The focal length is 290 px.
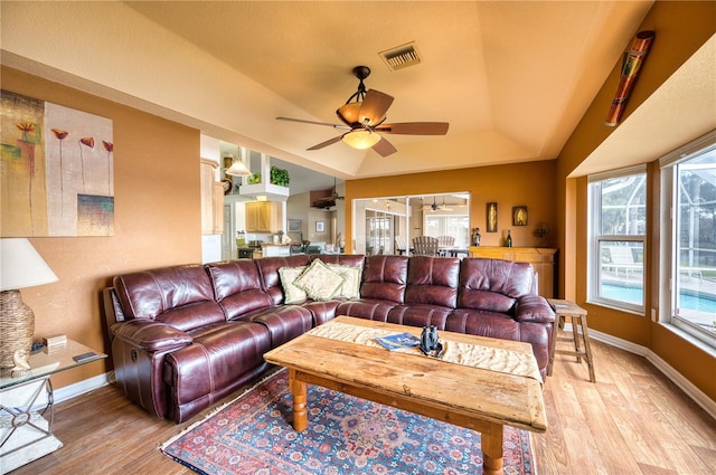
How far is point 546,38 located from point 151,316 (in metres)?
3.57

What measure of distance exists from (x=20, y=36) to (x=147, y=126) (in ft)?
3.34

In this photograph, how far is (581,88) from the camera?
2.45 m

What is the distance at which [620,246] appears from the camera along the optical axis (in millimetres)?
3371

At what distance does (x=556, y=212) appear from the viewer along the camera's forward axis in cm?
440

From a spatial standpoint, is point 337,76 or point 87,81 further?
point 337,76

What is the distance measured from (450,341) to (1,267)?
265cm

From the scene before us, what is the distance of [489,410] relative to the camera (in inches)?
49.6

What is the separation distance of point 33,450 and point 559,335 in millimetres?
4637

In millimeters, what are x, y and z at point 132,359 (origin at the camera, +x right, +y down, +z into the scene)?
(-1619, 876, 2070)

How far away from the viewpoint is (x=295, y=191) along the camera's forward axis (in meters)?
9.86

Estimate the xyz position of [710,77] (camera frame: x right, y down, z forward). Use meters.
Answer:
(1.78, -0.81, 1.46)

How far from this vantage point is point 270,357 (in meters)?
1.82

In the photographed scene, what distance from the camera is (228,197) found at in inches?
319

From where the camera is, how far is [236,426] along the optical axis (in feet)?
6.16

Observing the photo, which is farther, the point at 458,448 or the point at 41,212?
the point at 41,212

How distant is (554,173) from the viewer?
4.50 m

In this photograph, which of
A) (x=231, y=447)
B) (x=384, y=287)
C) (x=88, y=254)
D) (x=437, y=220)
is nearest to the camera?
(x=231, y=447)

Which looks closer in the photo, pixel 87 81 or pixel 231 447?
pixel 231 447

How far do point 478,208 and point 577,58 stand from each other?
10.4 feet

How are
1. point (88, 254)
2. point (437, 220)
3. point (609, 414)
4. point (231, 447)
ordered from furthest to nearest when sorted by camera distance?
point (437, 220) > point (88, 254) > point (609, 414) > point (231, 447)

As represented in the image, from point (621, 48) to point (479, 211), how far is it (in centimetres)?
321

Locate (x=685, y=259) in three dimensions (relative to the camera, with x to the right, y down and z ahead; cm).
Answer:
(292, 20, 257)
